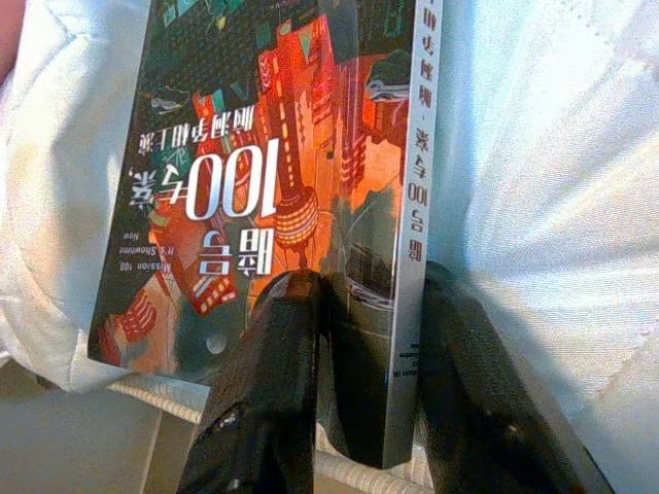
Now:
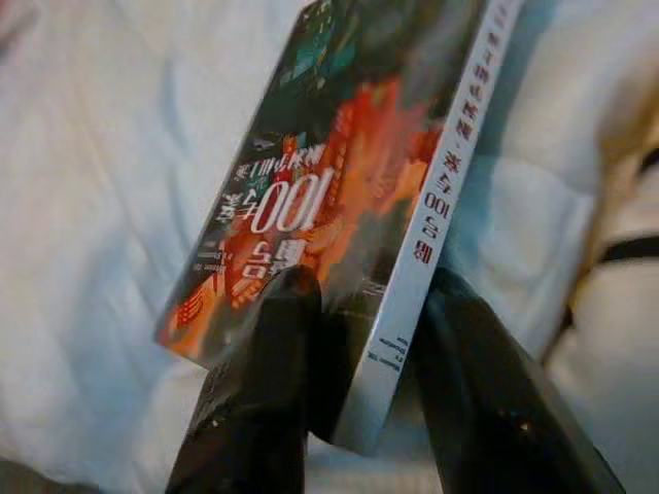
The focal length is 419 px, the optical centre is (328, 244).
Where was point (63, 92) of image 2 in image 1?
out of view
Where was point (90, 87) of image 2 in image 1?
out of view
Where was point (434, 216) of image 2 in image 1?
moved
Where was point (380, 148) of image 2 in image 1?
moved
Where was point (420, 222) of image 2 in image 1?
moved
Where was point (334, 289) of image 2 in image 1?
moved
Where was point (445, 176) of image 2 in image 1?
moved
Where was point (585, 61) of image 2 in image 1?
out of view
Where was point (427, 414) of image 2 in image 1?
on the gripper
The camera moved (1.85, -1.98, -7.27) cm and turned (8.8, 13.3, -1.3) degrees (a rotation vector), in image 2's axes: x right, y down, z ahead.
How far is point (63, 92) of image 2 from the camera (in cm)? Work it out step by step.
Match in image 1: out of view, so can't triangulate
Depth by eye ~ 34.0 cm
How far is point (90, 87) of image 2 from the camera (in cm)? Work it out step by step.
Match in image 1: out of view, so can't triangulate
Depth by eye ~ 32.1 cm
